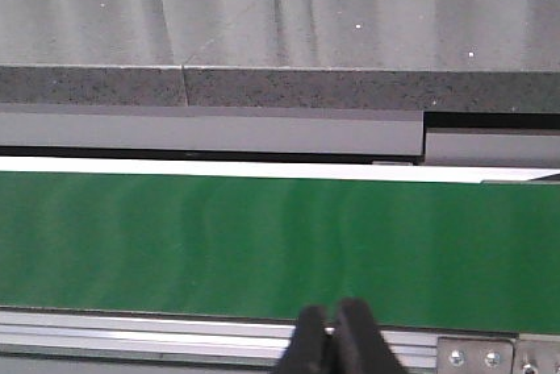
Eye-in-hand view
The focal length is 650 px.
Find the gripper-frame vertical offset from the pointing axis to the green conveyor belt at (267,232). 90 mm down.
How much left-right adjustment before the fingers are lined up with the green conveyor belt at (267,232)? 39 mm to the left.
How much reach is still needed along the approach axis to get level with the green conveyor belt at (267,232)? 239 mm.
